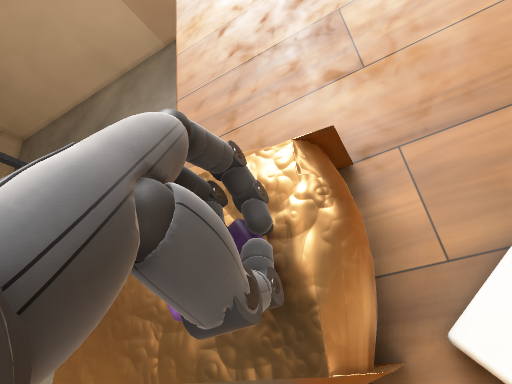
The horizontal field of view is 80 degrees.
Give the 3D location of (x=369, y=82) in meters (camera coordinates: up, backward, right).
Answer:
(0.096, -0.271, 0.100)

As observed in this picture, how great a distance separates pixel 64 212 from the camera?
6.2cm

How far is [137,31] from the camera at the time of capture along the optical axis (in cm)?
198.0

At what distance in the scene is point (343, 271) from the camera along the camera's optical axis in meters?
0.173

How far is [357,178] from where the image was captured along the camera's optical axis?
0.797 ft

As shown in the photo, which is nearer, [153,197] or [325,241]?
[153,197]

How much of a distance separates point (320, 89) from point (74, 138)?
7.888 ft

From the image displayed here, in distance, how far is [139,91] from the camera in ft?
6.680

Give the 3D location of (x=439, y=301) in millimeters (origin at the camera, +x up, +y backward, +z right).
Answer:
(-67, -188, 112)

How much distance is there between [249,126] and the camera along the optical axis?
32.2 centimetres

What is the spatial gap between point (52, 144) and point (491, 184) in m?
2.809

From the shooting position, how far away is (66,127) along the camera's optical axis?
7.793ft

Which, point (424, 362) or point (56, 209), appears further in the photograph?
point (424, 362)

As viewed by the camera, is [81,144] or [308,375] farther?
[308,375]

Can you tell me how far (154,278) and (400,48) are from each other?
0.281 metres

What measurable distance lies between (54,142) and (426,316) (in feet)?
9.146

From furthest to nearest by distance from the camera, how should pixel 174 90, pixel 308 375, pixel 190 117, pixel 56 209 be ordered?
pixel 174 90 → pixel 190 117 → pixel 308 375 → pixel 56 209

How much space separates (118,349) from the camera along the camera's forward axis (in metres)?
0.218

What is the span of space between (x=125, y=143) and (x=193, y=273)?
4.3cm

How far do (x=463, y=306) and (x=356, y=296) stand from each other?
69mm

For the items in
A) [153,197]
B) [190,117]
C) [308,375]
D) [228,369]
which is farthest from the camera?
[190,117]

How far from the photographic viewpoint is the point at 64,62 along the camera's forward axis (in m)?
2.103

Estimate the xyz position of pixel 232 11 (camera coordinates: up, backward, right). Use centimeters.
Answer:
(24.5, -41.9, -3.2)
